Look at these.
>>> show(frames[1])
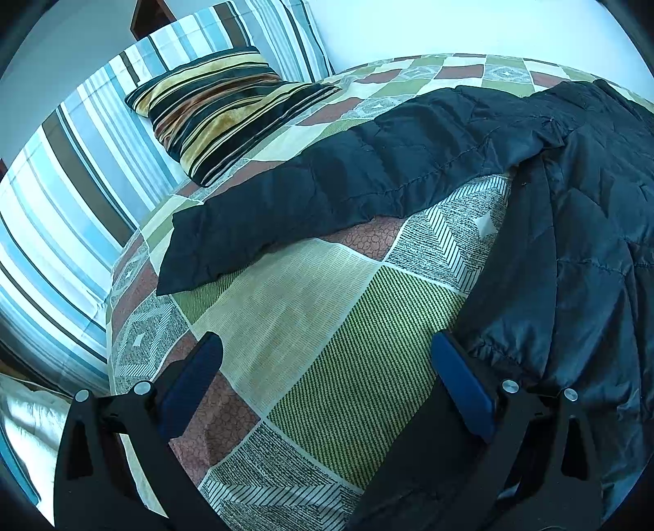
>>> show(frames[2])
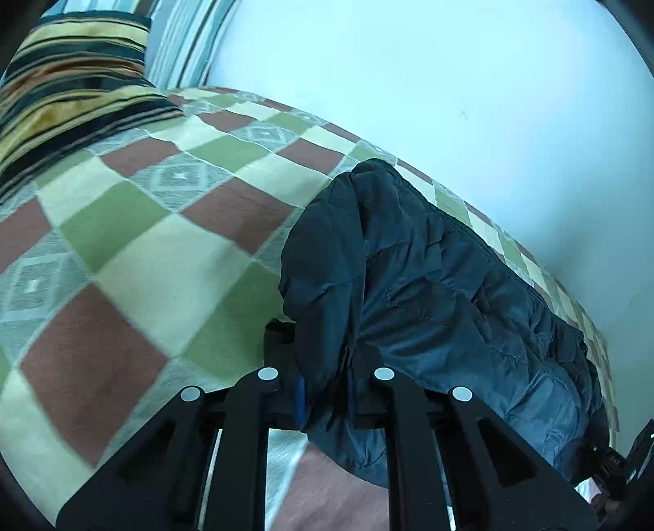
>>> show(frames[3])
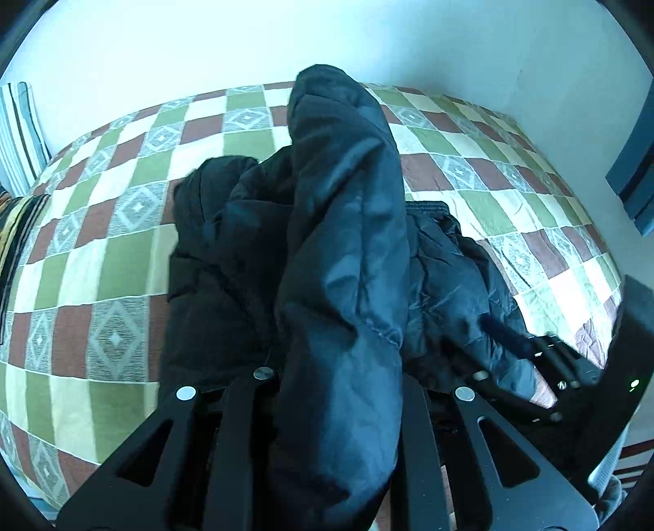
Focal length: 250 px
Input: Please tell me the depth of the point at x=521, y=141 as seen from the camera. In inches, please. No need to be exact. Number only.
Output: 25
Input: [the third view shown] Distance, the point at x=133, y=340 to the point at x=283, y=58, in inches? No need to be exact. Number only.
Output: 29
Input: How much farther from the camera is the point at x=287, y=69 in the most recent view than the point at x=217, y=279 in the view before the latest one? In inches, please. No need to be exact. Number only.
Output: 15
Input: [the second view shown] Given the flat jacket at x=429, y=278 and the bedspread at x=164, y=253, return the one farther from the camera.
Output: flat jacket
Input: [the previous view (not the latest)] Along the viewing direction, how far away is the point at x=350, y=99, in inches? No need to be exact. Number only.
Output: 22
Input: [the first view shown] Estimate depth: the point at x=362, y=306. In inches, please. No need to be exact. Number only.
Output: 5
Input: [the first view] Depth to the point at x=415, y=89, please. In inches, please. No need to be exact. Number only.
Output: 13
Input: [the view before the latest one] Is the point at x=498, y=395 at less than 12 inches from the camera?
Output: yes
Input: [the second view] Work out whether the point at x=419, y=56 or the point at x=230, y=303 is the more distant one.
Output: point at x=419, y=56
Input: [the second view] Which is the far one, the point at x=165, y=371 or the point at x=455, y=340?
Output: point at x=455, y=340
